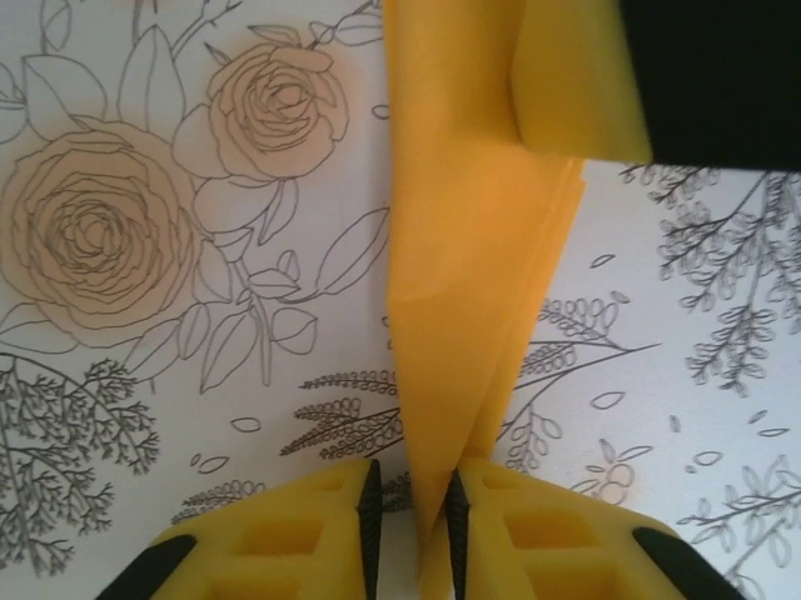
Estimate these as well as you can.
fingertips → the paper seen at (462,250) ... 0.045m
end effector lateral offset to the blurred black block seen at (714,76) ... 0.029m to the right
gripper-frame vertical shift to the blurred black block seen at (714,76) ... 0.071m up
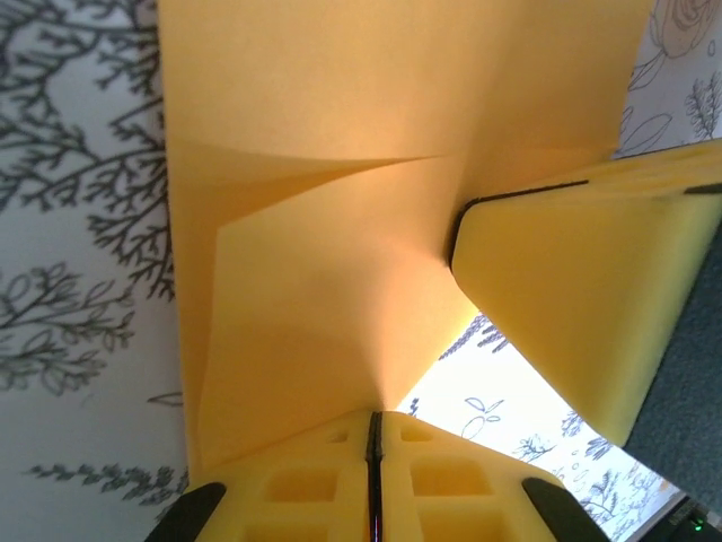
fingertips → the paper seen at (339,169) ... 0.058m
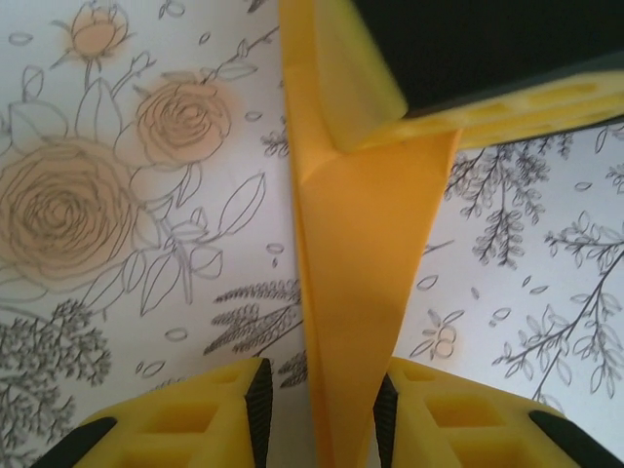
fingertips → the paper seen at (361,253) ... 0.033m
